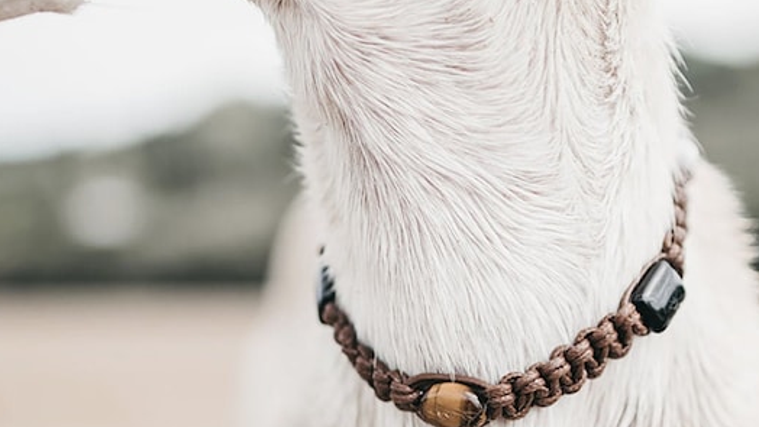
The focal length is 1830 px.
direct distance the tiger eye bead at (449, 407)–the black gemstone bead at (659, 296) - 3in
